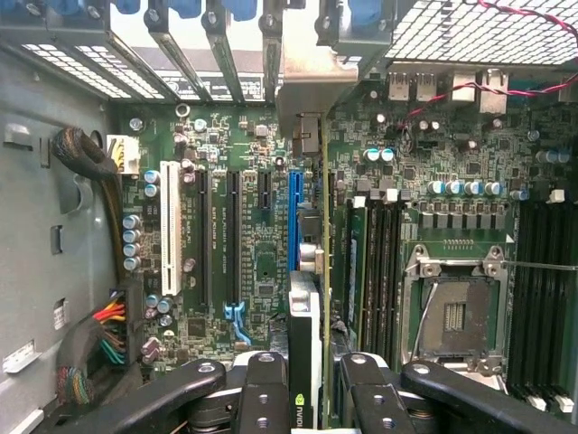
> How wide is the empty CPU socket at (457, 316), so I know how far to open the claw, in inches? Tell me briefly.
The estimated width of the empty CPU socket at (457, 316) is 2.1 inches.
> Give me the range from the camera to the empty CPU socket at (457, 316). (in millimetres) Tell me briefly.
The empty CPU socket at (457, 316) appears at a camera distance of 254 millimetres.
